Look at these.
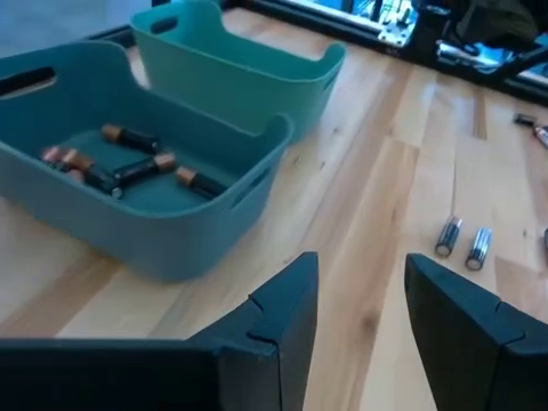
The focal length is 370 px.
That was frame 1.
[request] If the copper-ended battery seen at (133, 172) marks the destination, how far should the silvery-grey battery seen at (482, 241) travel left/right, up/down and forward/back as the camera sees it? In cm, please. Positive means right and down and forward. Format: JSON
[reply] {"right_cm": -29.2, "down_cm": -5.7, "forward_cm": -3.3}
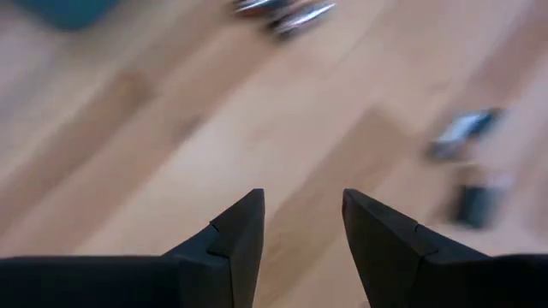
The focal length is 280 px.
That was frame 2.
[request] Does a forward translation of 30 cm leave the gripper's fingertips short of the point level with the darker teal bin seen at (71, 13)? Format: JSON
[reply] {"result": false}
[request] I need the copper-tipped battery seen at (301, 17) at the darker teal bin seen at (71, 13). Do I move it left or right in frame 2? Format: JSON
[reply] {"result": "left"}
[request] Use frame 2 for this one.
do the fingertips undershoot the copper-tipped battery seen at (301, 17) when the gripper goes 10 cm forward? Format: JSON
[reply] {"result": true}
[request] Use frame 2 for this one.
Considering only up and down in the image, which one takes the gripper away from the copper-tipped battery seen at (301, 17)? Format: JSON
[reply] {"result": "down"}
